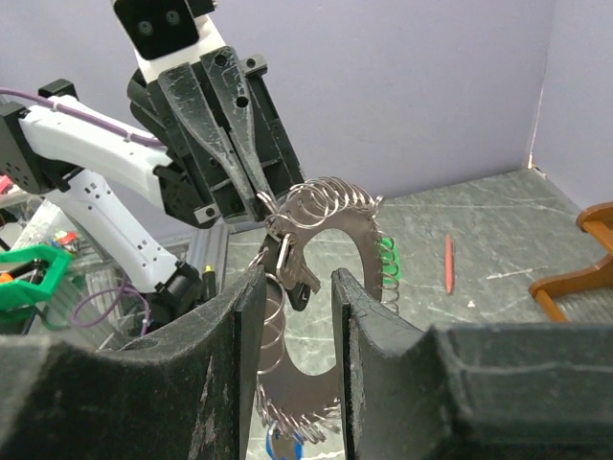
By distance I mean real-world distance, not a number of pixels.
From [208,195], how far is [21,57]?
2.068 ft

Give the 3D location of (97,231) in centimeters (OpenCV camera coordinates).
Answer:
(-30.0, 0.6, 51.8)

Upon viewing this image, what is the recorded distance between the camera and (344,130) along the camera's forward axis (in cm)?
78.8

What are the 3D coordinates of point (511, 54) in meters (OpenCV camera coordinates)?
(0.386, -0.337, 0.725)

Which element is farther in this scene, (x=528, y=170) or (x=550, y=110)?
(x=528, y=170)

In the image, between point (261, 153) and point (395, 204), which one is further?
point (395, 204)

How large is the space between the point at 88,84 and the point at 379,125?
56.0cm

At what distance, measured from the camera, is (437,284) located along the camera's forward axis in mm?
662

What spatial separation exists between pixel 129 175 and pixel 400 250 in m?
0.513

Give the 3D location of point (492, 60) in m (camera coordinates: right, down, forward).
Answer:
(0.350, -0.325, 0.729)

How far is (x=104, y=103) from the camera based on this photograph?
0.702 m

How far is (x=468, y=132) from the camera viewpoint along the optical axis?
82.4 centimetres

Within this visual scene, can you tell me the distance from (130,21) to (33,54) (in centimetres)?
59.2

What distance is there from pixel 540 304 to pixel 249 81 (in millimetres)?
555

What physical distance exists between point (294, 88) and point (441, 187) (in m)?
0.402

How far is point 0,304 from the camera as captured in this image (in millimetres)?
807

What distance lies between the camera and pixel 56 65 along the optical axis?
65.1 centimetres

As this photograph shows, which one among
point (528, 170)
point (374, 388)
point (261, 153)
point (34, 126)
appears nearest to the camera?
point (374, 388)

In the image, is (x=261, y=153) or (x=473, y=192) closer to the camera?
(x=261, y=153)

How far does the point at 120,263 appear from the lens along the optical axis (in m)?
0.549

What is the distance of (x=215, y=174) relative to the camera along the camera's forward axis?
0.240 meters

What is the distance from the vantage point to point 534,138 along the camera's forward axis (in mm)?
847

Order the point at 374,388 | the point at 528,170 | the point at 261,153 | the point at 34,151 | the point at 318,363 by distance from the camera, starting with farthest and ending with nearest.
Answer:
the point at 528,170
the point at 318,363
the point at 34,151
the point at 261,153
the point at 374,388
